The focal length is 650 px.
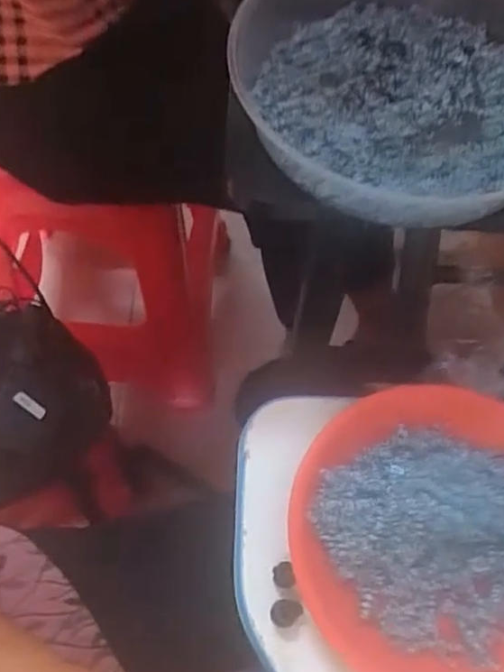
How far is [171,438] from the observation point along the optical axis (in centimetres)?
110.2

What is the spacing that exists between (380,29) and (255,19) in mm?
95

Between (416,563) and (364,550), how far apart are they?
0.033m

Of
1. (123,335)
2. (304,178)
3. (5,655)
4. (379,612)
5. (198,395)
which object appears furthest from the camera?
(198,395)

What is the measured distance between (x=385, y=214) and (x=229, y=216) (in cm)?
90.4

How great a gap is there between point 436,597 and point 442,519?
0.046 meters

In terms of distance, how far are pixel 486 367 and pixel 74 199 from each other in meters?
0.494

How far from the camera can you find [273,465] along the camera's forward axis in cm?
42.0

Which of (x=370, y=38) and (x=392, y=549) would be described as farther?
(x=370, y=38)

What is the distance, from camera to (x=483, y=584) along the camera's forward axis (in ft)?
1.221

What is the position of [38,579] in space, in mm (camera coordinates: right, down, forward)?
(-153, 175, 453)

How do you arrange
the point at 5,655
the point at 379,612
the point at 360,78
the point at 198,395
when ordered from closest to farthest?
1. the point at 5,655
2. the point at 379,612
3. the point at 360,78
4. the point at 198,395

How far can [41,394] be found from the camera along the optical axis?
0.750 m

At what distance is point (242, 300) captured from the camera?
1212 mm

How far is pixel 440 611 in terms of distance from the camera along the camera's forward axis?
0.367 m

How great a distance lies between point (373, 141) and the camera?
414 mm

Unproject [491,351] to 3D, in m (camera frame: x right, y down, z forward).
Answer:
(0.181, 0.013, 0.488)

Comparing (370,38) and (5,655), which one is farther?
(370,38)

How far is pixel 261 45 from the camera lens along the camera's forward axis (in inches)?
17.89

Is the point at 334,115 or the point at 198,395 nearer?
the point at 334,115

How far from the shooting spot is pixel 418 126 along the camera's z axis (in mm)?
439

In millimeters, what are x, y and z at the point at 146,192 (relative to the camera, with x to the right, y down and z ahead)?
(-117, -156, 739)

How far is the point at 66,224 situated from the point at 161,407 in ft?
1.265
